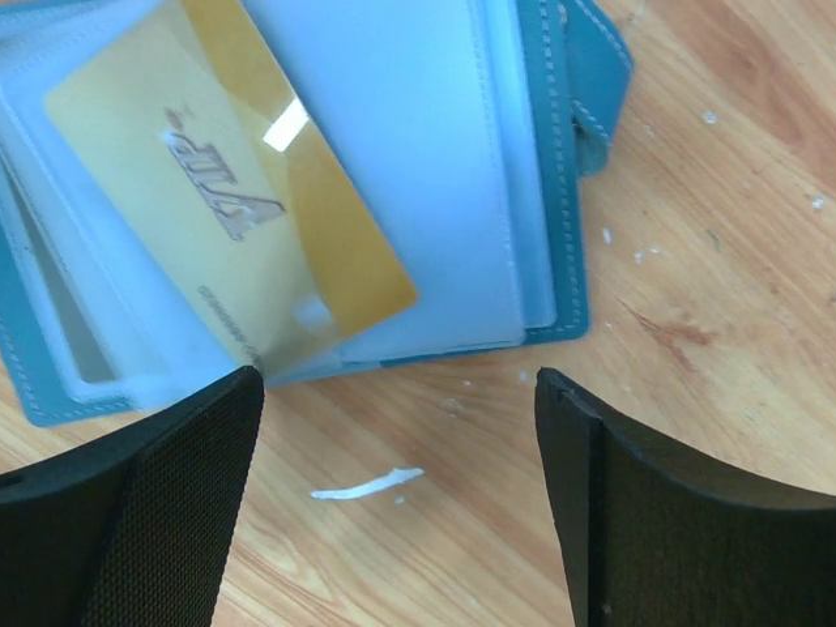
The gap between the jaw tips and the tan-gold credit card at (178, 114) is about 84 mm.
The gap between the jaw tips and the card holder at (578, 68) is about 90 mm.
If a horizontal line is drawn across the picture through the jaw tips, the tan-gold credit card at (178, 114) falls above it.
